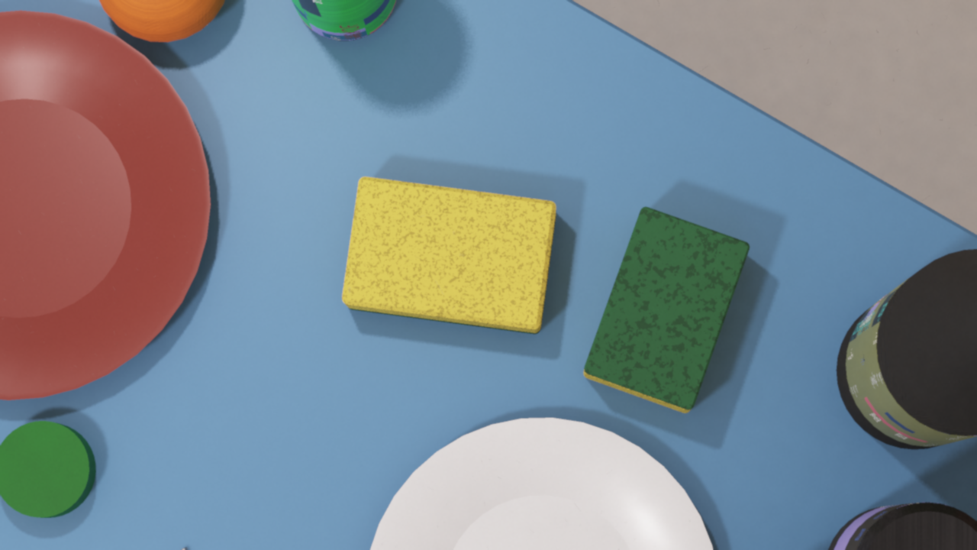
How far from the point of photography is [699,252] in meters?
1.15

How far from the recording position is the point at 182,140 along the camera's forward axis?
1183 millimetres

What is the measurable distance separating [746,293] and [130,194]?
30.9 cm

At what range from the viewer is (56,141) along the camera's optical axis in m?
1.20

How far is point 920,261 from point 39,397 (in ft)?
1.43

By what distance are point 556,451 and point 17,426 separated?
267mm

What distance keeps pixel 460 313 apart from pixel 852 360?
0.19 metres

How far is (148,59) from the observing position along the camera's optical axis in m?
1.19

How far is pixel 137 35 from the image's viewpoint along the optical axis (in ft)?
3.85

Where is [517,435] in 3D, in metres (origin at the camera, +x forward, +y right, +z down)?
(1.165, 0.014, 0.078)

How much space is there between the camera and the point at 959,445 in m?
1.17

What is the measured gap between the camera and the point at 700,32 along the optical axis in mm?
2027

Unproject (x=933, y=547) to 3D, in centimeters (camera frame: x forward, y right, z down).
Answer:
(104.6, 19.4, 11.9)

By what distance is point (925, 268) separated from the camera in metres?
0.99
